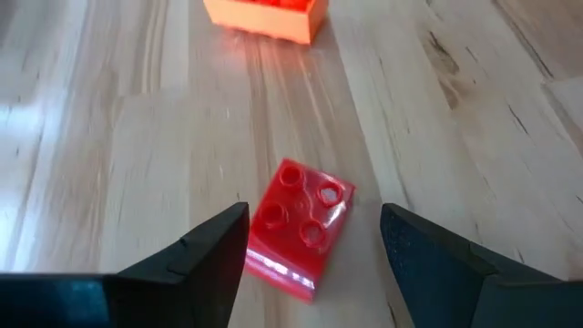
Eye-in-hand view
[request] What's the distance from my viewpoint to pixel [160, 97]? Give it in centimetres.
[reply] Approximately 17.1 cm
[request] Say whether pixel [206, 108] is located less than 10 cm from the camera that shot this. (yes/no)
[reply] No
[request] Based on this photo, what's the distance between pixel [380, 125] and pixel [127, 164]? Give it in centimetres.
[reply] Approximately 13.3 cm
